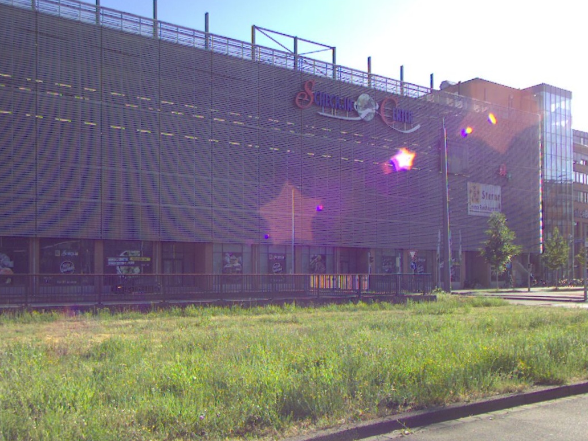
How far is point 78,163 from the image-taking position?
44181 mm

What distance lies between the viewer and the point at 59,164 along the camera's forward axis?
142 ft

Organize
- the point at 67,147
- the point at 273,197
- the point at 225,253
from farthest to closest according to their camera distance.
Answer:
the point at 273,197, the point at 225,253, the point at 67,147

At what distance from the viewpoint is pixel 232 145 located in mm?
53765

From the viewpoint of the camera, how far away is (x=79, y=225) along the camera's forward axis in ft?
145

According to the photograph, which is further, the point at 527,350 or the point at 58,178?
the point at 58,178

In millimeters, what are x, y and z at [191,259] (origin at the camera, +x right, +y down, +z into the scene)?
(-9932, 3584, 53246)

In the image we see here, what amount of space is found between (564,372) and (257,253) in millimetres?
48102

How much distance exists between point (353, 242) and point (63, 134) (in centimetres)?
3546

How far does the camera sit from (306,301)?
914 inches

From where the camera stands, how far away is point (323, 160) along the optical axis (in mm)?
61232

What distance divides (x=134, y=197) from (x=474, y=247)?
50.1 meters

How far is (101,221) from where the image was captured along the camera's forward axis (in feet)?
148

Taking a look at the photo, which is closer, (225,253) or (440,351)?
(440,351)

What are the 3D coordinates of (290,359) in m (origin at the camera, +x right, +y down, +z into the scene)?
(-0.05, 1.84, 7.75)

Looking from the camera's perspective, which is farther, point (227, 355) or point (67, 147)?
point (67, 147)

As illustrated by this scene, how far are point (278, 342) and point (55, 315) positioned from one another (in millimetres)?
9556

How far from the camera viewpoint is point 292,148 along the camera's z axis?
5964cm

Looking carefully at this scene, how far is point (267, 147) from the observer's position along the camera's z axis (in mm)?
56446

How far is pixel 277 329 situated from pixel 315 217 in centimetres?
4852

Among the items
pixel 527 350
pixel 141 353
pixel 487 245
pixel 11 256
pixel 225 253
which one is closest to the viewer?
pixel 141 353

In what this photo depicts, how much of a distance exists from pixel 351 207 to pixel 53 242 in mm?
33086

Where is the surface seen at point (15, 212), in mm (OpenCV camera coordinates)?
(-21333, -673, 40649)
